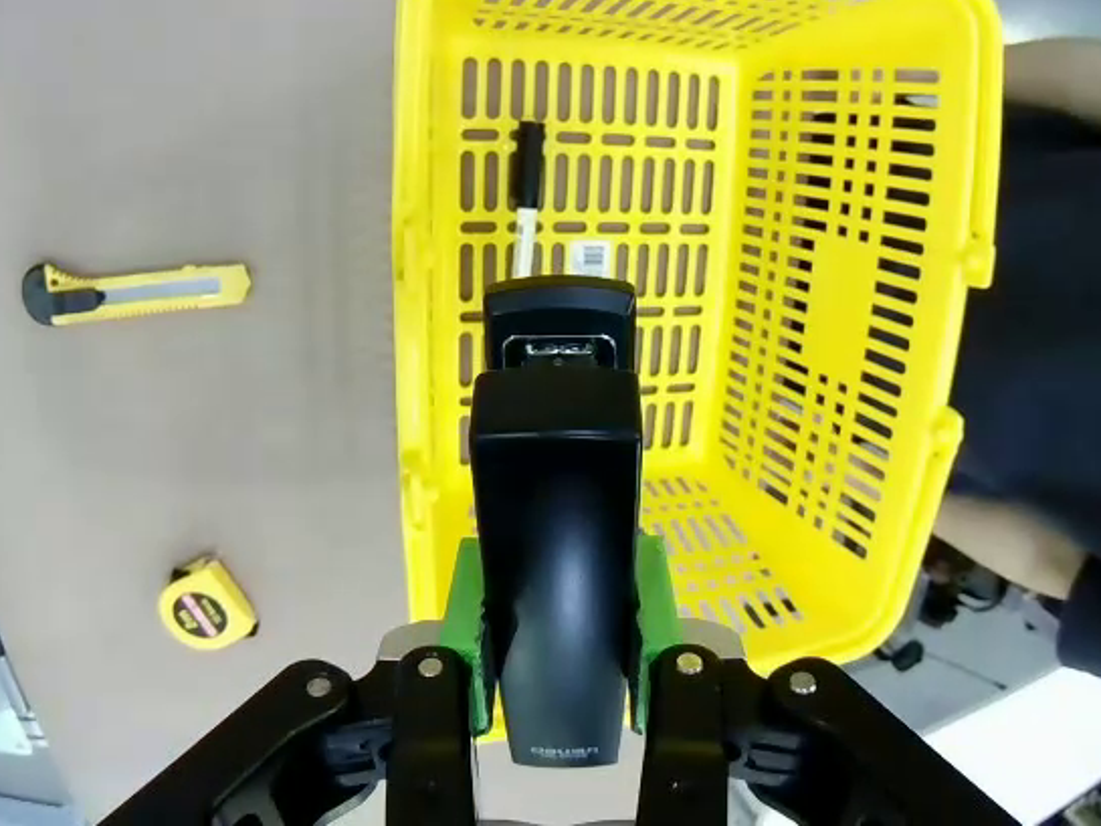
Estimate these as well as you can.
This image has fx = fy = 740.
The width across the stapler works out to 2.5 cm.
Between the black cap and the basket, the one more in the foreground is the basket.
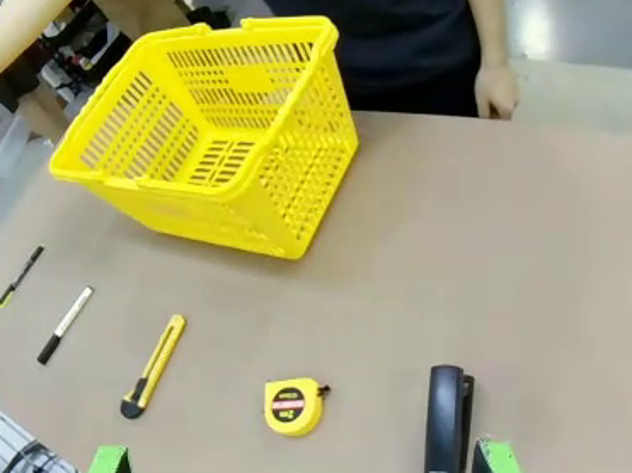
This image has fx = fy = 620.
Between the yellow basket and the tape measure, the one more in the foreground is the tape measure.
